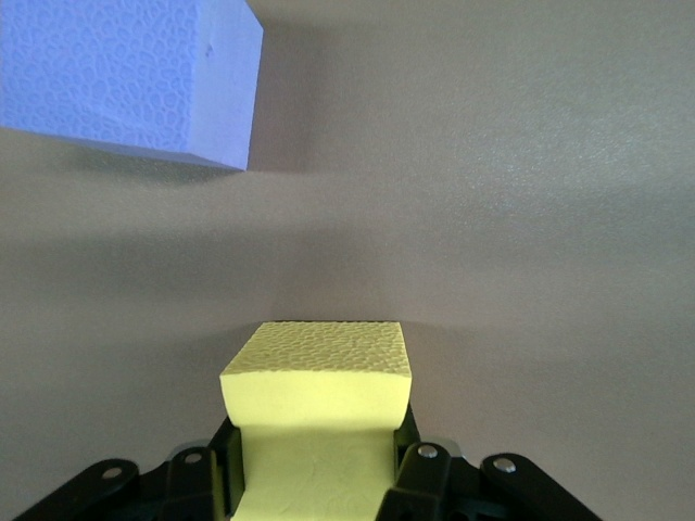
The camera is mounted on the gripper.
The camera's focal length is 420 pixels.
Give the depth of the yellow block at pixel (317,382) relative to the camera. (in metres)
approximately 0.124 m
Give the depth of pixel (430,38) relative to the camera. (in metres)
approximately 0.172 m
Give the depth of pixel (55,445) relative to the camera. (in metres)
approximately 0.203 m
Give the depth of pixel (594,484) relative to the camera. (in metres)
approximately 0.192 m
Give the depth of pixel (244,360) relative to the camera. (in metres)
approximately 0.135 m
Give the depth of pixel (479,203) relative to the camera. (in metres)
approximately 0.179 m
